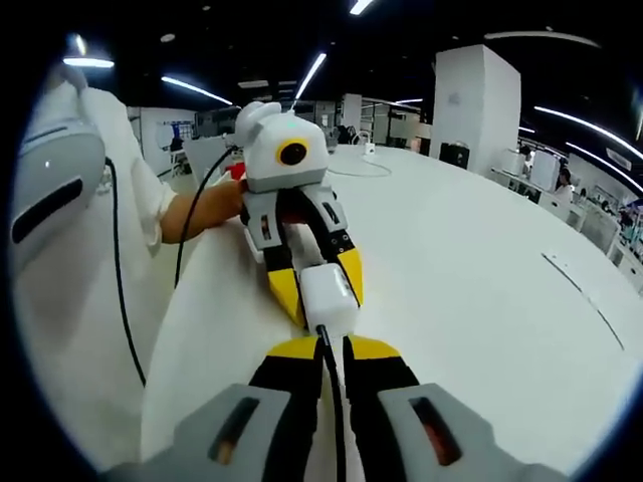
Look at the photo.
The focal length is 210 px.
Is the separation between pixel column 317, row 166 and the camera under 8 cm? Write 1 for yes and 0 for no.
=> 0
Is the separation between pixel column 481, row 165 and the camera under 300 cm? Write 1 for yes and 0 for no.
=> 1
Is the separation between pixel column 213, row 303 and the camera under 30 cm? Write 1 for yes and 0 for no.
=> 1
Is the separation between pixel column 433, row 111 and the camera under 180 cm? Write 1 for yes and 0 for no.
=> 0
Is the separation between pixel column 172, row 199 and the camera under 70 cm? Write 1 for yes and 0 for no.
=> 1
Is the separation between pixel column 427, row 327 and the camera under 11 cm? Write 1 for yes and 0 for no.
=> 0
